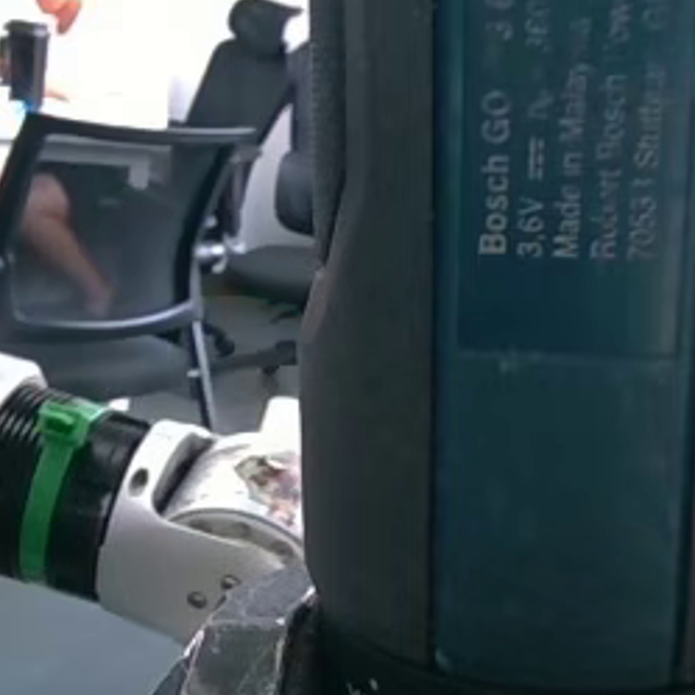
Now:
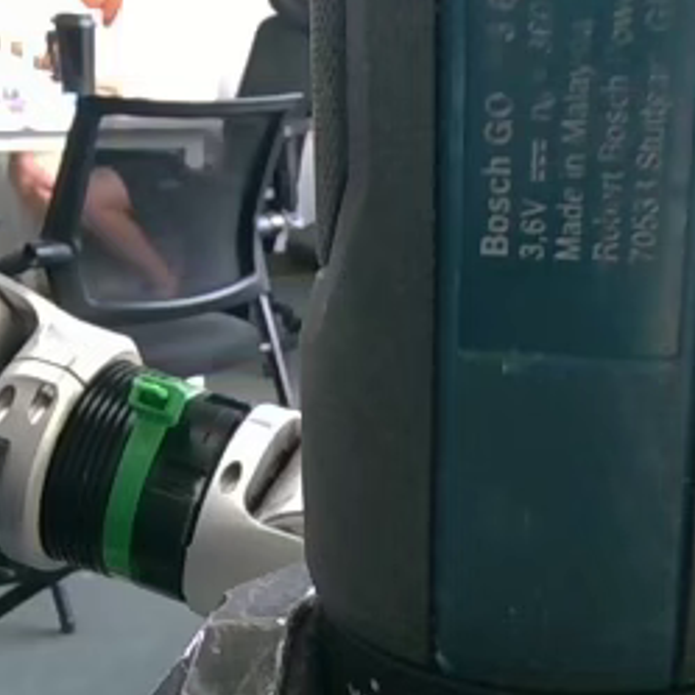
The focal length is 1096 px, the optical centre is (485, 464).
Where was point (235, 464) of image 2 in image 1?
moved
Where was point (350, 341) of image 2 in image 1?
on the gripper
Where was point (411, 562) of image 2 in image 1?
on the gripper
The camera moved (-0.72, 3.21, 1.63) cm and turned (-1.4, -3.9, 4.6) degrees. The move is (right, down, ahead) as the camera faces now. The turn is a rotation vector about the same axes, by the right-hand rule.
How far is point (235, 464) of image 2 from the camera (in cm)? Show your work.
In image 1: it moved, so can't triangulate
Depth by eye ≈ 27.9 cm
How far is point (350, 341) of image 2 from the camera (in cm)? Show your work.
In image 1: it moves with the camera, so can't triangulate
Depth by eye ≈ 6.7 cm
